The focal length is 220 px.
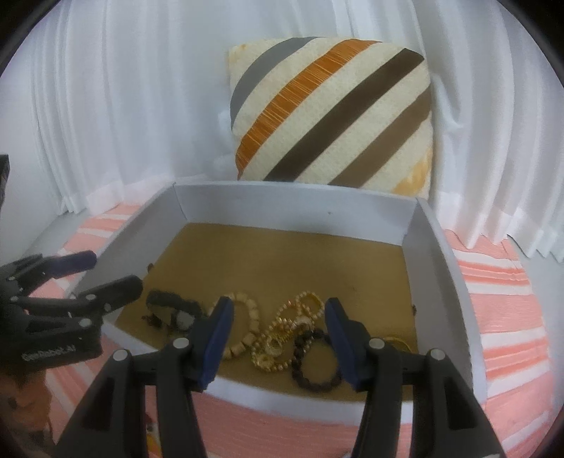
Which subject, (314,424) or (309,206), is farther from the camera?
(309,206)

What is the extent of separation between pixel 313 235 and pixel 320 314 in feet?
0.534

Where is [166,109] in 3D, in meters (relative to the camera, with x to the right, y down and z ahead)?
(-0.241, -0.289, 0.357)

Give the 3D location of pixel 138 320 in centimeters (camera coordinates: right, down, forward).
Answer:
(-21.3, 11.7, 26.6)

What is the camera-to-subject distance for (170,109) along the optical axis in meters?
0.353

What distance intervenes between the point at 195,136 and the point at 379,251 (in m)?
0.422

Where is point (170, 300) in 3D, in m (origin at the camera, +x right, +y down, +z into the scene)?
(-0.129, 0.068, 0.229)

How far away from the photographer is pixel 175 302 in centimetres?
23.2

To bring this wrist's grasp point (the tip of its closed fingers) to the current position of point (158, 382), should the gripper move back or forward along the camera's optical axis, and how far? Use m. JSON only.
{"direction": "back", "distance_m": 0.077}

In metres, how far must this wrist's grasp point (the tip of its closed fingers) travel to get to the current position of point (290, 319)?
0.147

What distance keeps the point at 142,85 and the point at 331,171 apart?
46.3 cm

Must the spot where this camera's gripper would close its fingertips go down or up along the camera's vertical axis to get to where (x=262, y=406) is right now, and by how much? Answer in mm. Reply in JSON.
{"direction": "down", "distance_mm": 72}

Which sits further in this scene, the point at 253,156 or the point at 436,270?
the point at 253,156

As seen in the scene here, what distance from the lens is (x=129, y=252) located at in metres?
0.298

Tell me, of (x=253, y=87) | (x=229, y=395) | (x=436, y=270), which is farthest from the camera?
(x=253, y=87)

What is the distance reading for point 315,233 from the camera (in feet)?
1.287

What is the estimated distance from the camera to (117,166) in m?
0.475

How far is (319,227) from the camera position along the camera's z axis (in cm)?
38.2

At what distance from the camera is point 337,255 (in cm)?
34.8

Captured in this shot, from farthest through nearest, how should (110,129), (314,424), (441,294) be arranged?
(110,129) → (441,294) → (314,424)

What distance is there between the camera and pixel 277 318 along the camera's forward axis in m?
0.264

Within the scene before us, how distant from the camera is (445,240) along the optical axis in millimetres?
217

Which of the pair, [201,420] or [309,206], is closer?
[201,420]

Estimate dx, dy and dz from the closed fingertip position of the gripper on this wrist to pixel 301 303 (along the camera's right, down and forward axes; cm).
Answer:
(3.0, 4.4, 15.1)

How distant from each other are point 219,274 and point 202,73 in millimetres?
389

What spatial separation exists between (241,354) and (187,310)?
3.40 inches

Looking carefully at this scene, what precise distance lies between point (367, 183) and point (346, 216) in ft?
0.224
